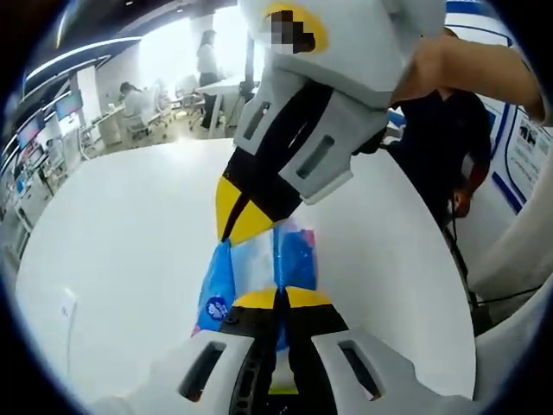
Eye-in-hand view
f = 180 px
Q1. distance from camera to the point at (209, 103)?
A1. 204.5 cm

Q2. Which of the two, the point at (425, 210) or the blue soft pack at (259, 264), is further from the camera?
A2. the point at (425, 210)

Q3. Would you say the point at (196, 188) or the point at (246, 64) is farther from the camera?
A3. the point at (246, 64)

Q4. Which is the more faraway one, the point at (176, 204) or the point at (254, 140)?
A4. the point at (176, 204)

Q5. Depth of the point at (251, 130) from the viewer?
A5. 10.6 cm

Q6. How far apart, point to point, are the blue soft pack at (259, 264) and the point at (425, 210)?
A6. 30.8 cm

